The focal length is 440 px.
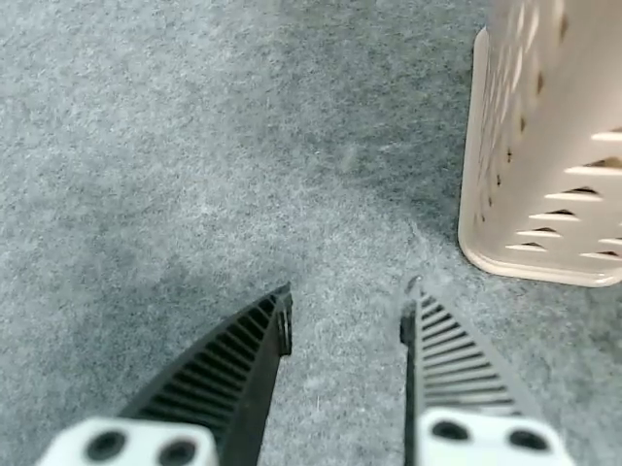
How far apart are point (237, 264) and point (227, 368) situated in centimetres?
12.0

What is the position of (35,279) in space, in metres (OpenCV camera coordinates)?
(-0.145, 0.025, 0.233)

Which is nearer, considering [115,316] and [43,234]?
[115,316]

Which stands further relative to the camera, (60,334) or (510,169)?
(60,334)

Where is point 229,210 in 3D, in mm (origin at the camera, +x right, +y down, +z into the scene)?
(-41, -12, 227)

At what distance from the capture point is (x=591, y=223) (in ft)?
0.454

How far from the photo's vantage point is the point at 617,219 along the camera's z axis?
0.133 m

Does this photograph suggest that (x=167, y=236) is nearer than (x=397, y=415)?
No

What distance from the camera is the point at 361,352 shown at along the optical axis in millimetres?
190

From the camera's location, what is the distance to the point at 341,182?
221mm

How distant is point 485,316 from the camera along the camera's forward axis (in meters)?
0.186

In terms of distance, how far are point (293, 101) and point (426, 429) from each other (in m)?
0.203

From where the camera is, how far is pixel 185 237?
22.6cm

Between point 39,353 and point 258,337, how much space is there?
162mm

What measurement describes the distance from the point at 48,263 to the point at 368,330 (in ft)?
0.567

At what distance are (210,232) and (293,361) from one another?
7.8cm

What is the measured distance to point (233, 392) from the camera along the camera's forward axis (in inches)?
3.57

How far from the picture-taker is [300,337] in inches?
7.75

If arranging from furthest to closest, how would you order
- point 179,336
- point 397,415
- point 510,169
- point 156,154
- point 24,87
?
point 24,87 → point 156,154 → point 179,336 → point 397,415 → point 510,169

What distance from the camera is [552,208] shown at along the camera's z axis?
0.133 m

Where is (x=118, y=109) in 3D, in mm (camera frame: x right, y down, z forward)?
(-116, -74, 266)

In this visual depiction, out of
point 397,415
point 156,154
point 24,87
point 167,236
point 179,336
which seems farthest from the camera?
point 24,87

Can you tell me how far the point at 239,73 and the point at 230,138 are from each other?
0.044m
